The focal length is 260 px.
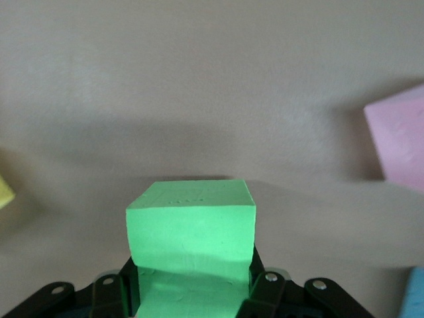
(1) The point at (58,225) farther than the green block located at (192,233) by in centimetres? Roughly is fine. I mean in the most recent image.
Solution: 9 centimeters.
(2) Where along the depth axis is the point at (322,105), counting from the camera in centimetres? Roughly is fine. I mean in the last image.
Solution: 19 centimeters.
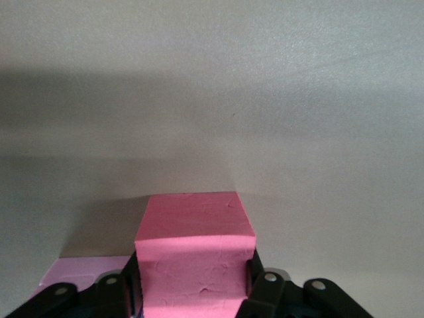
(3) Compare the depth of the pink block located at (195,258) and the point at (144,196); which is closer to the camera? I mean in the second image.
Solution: The pink block located at (195,258).
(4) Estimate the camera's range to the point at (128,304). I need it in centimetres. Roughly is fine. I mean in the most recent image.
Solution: 10 centimeters.
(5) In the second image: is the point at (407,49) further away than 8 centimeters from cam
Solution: Yep.
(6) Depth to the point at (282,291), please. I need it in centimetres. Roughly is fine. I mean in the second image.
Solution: 11 centimeters.
